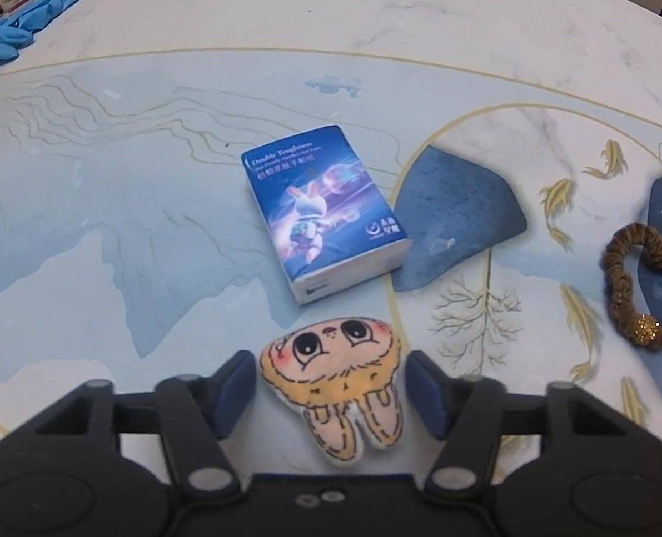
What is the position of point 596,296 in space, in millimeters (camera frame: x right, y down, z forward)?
(130, 14, 174)

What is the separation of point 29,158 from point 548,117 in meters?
0.353

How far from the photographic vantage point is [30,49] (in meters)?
0.309

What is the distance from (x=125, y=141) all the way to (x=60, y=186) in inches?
1.98

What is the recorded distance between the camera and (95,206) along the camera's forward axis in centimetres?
20.5

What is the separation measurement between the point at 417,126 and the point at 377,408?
0.161 m

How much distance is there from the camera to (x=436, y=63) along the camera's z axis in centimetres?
25.4

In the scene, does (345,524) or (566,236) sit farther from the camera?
(566,236)

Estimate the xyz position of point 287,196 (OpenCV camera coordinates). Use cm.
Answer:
(-1.8, -2.9, 16.9)

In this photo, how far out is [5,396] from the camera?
155 mm

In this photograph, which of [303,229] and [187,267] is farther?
[187,267]

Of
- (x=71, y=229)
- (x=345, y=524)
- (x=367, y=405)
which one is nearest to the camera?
(x=345, y=524)

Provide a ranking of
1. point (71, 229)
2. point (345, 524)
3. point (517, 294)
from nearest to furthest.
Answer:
point (345, 524), point (517, 294), point (71, 229)

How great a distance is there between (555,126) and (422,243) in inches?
5.26

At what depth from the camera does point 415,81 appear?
0.799 feet

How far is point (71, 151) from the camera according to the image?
0.744ft

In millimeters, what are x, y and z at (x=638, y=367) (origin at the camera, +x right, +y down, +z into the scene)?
(148, 48, 156)

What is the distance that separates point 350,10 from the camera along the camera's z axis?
0.289m

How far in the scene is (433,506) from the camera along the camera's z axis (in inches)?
2.17

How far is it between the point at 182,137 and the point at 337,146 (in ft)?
0.338

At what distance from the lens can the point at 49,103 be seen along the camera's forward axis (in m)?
0.256

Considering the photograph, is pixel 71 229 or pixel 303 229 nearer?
pixel 303 229

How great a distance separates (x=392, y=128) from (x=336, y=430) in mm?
166
